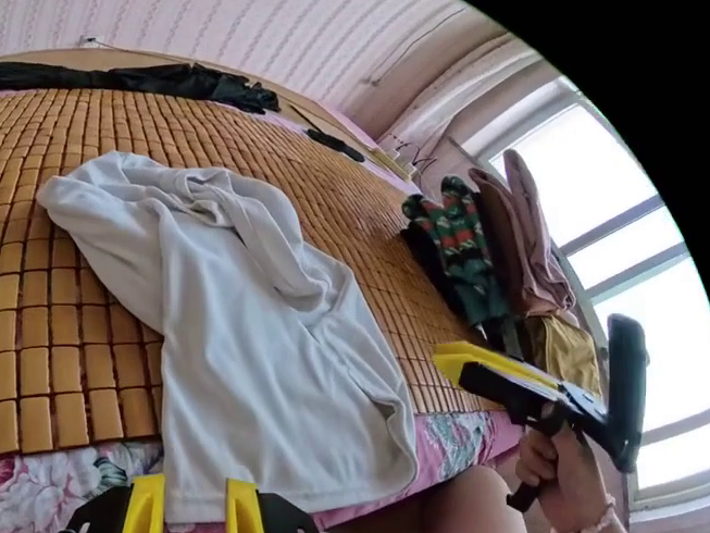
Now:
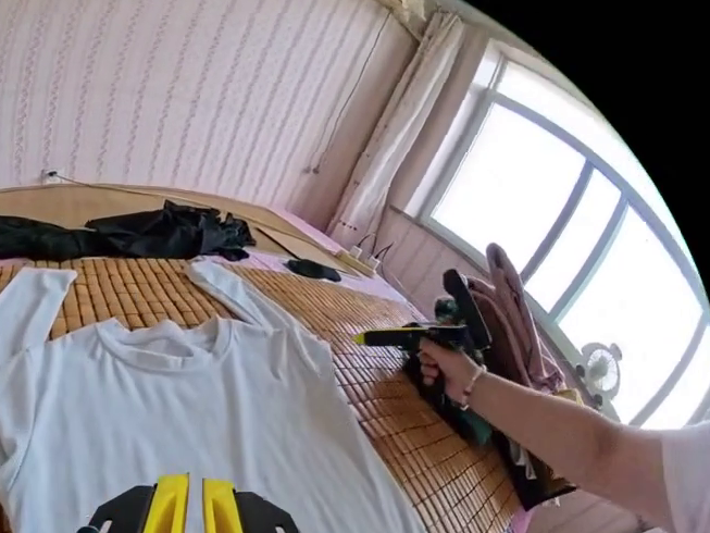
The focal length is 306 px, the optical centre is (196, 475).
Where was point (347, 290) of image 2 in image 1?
[366, 170]
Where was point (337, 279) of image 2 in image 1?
[360, 160]
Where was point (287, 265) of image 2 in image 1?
[306, 132]
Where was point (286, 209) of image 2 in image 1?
[336, 108]
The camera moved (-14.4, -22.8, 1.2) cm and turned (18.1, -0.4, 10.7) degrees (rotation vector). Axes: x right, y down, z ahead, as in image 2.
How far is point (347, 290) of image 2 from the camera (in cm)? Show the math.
Match in image 1: (366, 170)
Lens distortion: too large to triangulate
Estimated depth ≈ 93.8 cm
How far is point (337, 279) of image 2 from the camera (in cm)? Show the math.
Match in image 1: (360, 160)
Lens distortion: too large to triangulate
Estimated depth ≈ 95.8 cm
